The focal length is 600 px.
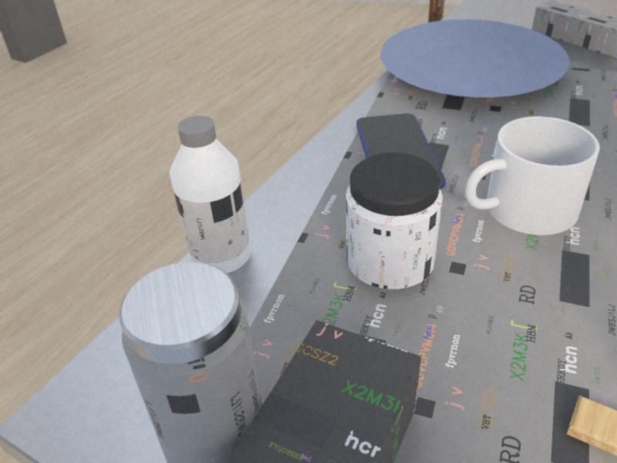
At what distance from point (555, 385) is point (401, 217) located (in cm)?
17.2

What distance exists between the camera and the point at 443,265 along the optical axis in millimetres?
558

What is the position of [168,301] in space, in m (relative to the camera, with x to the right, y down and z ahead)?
(-0.076, 0.038, 0.328)

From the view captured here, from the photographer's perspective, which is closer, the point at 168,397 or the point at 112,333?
the point at 168,397

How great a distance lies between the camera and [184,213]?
52.5 cm

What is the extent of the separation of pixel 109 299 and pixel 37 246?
368 mm

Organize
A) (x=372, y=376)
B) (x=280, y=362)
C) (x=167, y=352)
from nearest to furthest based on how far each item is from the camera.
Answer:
(x=167, y=352) → (x=372, y=376) → (x=280, y=362)

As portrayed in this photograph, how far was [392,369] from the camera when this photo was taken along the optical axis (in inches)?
15.45

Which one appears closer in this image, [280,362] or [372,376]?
[372,376]

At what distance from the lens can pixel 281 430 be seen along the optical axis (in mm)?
362

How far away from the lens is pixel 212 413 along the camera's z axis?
0.34 metres

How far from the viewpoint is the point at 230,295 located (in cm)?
32.9

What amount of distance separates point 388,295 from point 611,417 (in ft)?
0.64

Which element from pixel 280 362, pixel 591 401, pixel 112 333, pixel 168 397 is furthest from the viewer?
pixel 112 333

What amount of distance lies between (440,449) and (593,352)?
155 millimetres

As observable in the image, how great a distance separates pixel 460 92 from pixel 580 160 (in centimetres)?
22.7

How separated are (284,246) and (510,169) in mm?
226

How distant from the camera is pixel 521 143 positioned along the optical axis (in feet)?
2.03

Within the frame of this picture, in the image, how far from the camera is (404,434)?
42.4cm

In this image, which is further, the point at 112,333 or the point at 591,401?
the point at 112,333

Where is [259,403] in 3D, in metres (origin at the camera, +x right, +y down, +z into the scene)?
(-0.031, 0.110, 0.384)

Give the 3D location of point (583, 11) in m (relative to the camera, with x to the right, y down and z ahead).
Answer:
(0.416, -0.332, 0.909)

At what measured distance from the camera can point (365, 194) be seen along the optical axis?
483 millimetres
